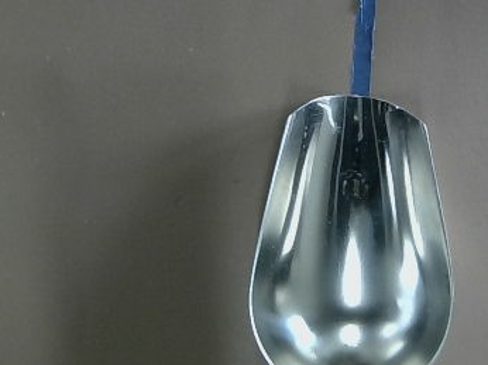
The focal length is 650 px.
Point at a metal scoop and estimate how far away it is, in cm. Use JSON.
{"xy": [350, 258], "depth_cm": 32.3}
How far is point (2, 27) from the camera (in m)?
0.34
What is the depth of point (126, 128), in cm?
34.3
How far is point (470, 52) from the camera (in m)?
0.34
